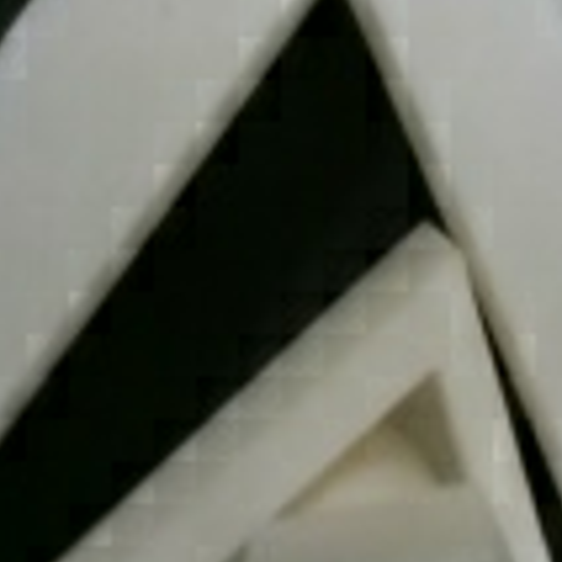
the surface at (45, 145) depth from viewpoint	0.11 m
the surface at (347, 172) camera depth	0.13 m
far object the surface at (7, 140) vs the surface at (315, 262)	the surface at (315, 262)
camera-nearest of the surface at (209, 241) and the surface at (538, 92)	the surface at (538, 92)
